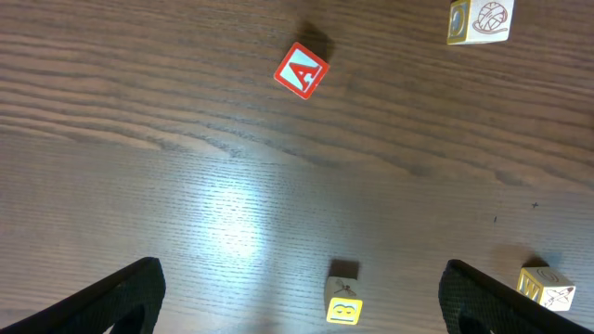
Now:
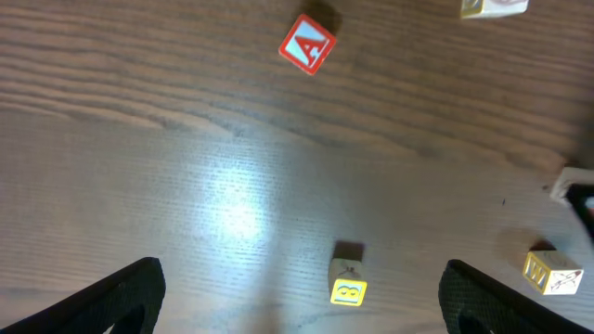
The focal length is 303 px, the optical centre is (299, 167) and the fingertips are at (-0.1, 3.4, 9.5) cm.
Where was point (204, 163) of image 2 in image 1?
[201, 183]
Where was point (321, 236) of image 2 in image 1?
[317, 254]
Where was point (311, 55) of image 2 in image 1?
[305, 80]
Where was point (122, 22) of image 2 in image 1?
[124, 49]
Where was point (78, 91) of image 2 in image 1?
[78, 114]
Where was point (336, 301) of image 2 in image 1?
[332, 319]
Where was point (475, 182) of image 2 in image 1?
[467, 200]
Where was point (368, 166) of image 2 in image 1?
[362, 185]
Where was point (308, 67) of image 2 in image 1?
[302, 92]
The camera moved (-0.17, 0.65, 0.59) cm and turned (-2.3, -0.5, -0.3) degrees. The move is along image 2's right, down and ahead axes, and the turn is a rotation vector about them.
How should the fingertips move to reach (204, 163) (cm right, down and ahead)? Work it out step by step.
Same point in image 1: (201, 183)
Lens distortion: small
With the camera's turn undone = (201, 183) rotated by (2.3, 0.5, 0.3) degrees = (204, 170)
Shift in y = 170 − 163 = 7 px, too small to triangulate
Estimated depth ≈ 26.7 cm
Right of the camera = (x − centre x) × depth / focal length = (204 − 299) × 26.7 / 303 = -8.4 cm
Down from the camera = (y − centre y) × depth / focal length = (163 − 167) × 26.7 / 303 = -0.4 cm
Offset = (right, down, depth) − fingertips = (-8.4, -0.4, 26.7) − (-0.1, 3.4, 9.5) = (-8.3, -3.8, 17.2) cm
Between the fingers? no
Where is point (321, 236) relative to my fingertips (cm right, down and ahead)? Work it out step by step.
Same point in image 1: (317, 254)
Lens distortion: small
With the camera's turn undone = (317, 254) rotated by (2.3, 0.5, 0.3) degrees = (319, 241)
Shift in y = 241 − 236 = 5 px, too small to triangulate
Estimated depth ≈ 29.4 cm
Right of the camera = (x − centre x) × depth / focal length = (321 − 299) × 29.4 / 303 = 2.1 cm
Down from the camera = (y − centre y) × depth / focal length = (236 − 167) × 29.4 / 303 = 6.7 cm
Offset = (right, down, depth) − fingertips = (2.1, 6.7, 29.4) − (-0.1, 3.4, 9.5) = (2.2, 3.3, 19.9) cm
Between the fingers? no
